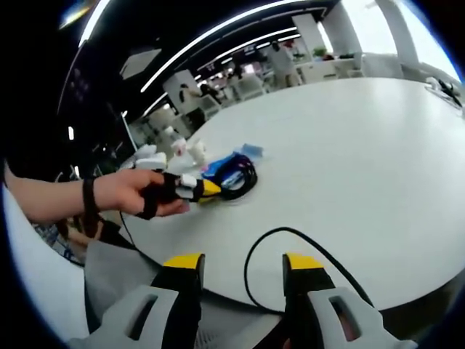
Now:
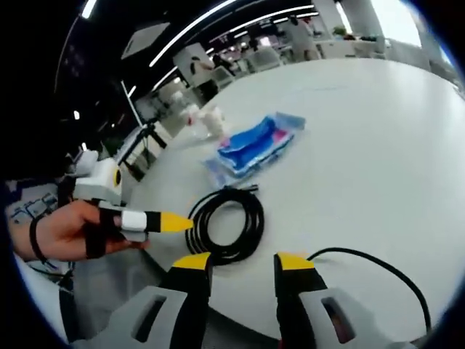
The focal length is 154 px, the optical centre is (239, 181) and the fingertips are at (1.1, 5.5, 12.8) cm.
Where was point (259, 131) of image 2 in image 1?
[228, 161]
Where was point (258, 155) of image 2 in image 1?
[227, 179]
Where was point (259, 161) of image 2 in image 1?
[228, 183]
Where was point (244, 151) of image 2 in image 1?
[218, 175]
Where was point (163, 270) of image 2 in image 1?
[160, 265]
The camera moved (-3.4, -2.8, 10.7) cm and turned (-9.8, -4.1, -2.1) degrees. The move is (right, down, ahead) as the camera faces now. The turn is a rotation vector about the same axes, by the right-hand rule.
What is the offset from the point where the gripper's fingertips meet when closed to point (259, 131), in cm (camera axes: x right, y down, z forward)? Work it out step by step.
In image 1: (228, 161)
Lens distortion: small
Without the rotation = (228, 161) rotated by (9.8, 4.1, 2.1) degrees = (240, 133)
Disparity in x = 240 - 259 = -19 px
Pixels from centre = 240 - 239 = 1 px
Depth = (focal length * move right - pixels from centre * move ahead) / disparity = (154 * (-3.4) - 1 * 10.7) / (-19) = (-523.6 - 10.7) / (-19) = -534.3 / (-19) = 28.1 cm
Right of the camera: about 3.8 cm
Down from the camera: about -9.5 cm
Offset = (right, down, depth) - fingertips = (3.8, -9.5, 28.1) - (1.1, 5.5, 12.8) = (2.7, -15.0, 15.3) cm
Is that point where the fingertips would close? no
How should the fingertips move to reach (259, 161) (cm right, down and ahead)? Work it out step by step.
In image 1: (228, 183)
Lens distortion: small
Without the rotation = (228, 183) rotated by (9.8, 4.1, 2.1) degrees = (239, 156)
Disparity in x = 239 - 259 = -20 px
Pixels from centre = 239 - 239 = 0 px
Depth = (focal length * move right - pixels from centre * move ahead) / disparity = (154 * (-3.4) - 0 * 10.7) / (-20) = (-523.6 - 0) / (-20) = -523.6 / (-20) = 26.2 cm
Right of the camera = (x - centre x) * depth / focal length = (259 - 239) * 26.2 / 154 = 3.4 cm
Down from the camera = (y - centre y) * depth / focal length = (161 - 181) * 26.2 / 154 = -3.4 cm
Offset = (right, down, depth) - fingertips = (3.4, -3.4, 26.2) - (1.1, 5.5, 12.8) = (2.3, -8.9, 13.4) cm
Is that point where the fingertips would close? no
